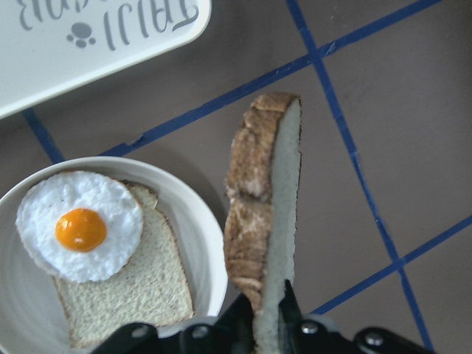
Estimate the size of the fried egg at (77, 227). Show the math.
Real size ≈ 8.8 cm
Edges: (62, 277), (95, 172)
Size in the image = √((95 - 62)² + (277 - 172)²) = 110 px
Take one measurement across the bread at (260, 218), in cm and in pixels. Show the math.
Real size ≈ 9.9 cm
Edges: (254, 334), (268, 93)
Size in the image = √((268 - 254)² + (334 - 93)²) = 241 px
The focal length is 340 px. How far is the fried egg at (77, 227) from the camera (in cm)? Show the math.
Depth = focal length × real size / size in the image = 340 × 8.8 / 110 = 27.2 cm
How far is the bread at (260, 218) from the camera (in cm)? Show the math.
Depth = focal length × real size / size in the image = 340 × 9.9 / 241 = 14.0 cm
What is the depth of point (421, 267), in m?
0.376
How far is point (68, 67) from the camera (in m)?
0.270
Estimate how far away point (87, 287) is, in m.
0.281
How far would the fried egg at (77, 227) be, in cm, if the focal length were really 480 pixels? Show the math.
Depth = focal length × real size / size in the image = 480 × 8.8 / 110 = 38.4 cm
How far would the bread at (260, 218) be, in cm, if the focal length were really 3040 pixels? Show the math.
Depth = focal length × real size / size in the image = 3040 × 9.9 / 241 = 124.9 cm
